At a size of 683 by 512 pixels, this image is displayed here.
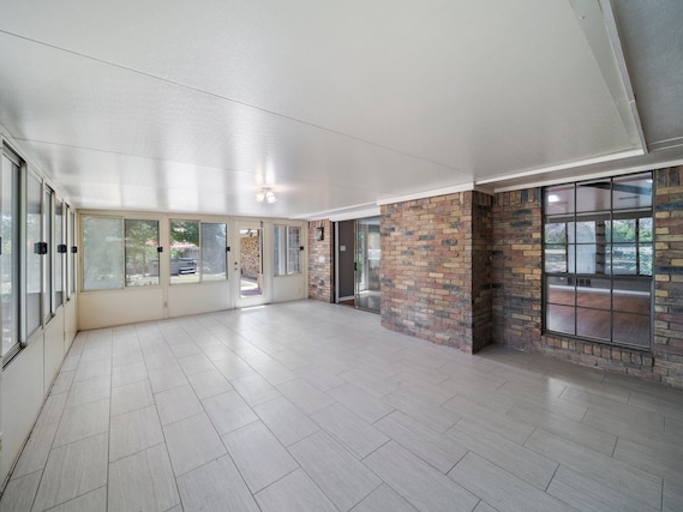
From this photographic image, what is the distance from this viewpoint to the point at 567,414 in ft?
7.98

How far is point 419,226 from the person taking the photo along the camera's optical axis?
14.5 feet

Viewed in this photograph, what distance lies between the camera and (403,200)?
4659 mm

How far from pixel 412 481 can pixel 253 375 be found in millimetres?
2059

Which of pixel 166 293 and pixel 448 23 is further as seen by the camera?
pixel 166 293

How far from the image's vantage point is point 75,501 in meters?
1.63

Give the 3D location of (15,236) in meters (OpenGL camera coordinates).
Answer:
(-2.51, 0.15, -2.14)

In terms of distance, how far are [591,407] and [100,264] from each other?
7.66 meters

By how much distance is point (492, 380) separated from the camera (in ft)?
9.97

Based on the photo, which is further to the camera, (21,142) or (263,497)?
(21,142)

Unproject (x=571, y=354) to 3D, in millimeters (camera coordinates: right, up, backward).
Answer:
(2860, -1220, -3475)

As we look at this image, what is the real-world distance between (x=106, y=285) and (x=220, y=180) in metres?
4.00

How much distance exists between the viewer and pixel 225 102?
1.66 metres

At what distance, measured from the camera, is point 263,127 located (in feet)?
6.60

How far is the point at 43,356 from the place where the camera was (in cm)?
276

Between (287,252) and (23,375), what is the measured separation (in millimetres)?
5953

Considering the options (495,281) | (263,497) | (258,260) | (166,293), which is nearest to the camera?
(263,497)

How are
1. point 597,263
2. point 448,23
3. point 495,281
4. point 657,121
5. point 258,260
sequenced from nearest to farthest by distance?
1. point 448,23
2. point 657,121
3. point 597,263
4. point 495,281
5. point 258,260

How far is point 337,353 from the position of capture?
12.8 feet

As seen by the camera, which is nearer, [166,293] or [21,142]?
[21,142]

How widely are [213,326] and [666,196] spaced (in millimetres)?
6597

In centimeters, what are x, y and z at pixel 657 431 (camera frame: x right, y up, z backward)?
(248, -138, -220)

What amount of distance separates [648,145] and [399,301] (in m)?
3.34
